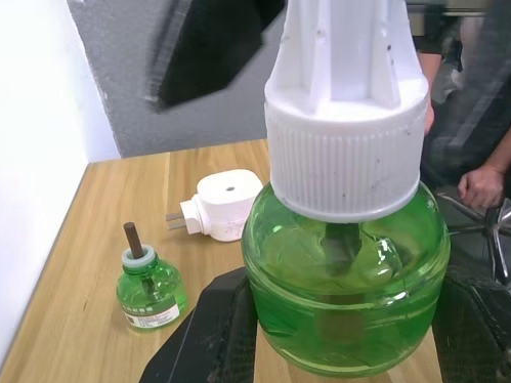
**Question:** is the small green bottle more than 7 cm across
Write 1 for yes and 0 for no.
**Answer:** 0

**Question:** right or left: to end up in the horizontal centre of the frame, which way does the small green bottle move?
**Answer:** Right

